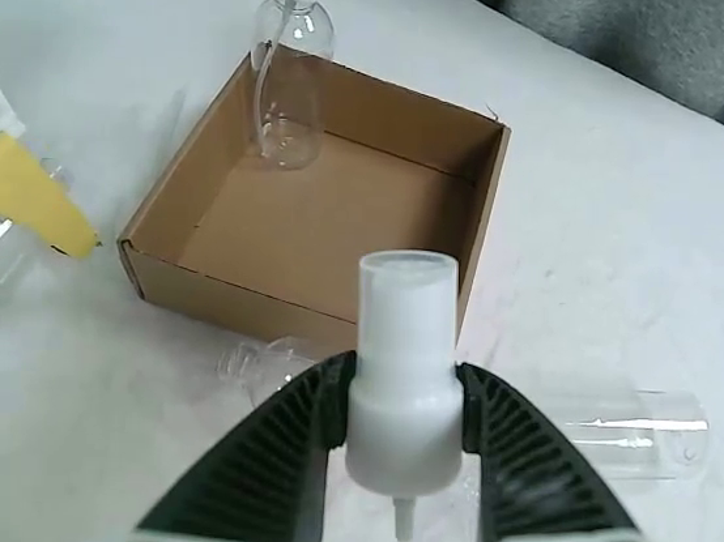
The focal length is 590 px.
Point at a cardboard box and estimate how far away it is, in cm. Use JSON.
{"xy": [248, 247], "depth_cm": 32.4}
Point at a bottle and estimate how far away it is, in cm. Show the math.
Location: (292, 51)
Edges: (256, 71), (323, 71)
Size in the image = 323 − 256 = 67 px
Actual size ≈ 3.3 cm
Distance from the camera = focal length × actual size / size in the image = 590 × 3.3 / 67 = 29.1 cm
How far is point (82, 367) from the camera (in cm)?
27.6
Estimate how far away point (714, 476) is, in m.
0.306
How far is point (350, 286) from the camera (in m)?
0.323
